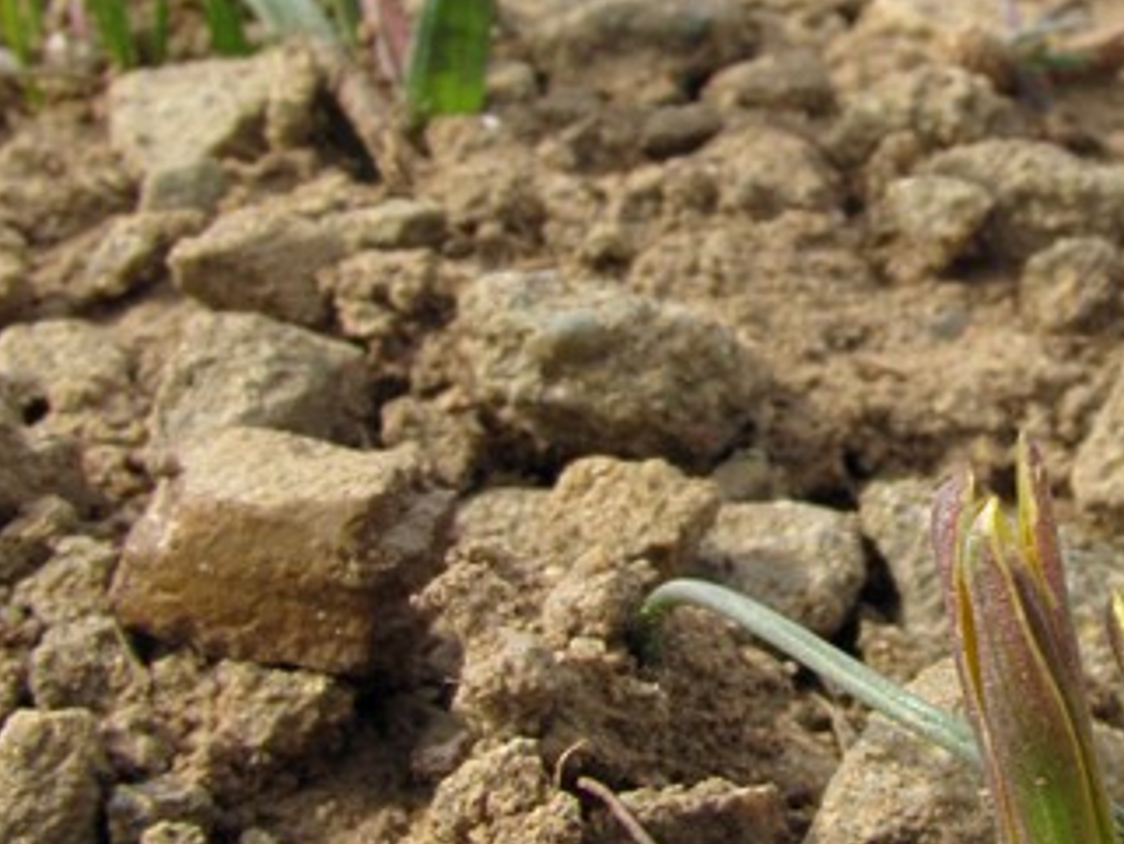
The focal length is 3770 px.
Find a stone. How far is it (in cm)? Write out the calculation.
Position in the image: (281, 551)
Opposite edges: (113, 576), (442, 534)
Size in the image = √((442 - 113)² + (576 - 534)²) = 332 px
True size ≈ 2.7 cm
Distance from the camera = focal length · true size / size in the image = 3770 · 2.7 / 332 = 30.7 cm
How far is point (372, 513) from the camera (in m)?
0.306
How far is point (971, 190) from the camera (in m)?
0.366
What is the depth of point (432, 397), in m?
0.335
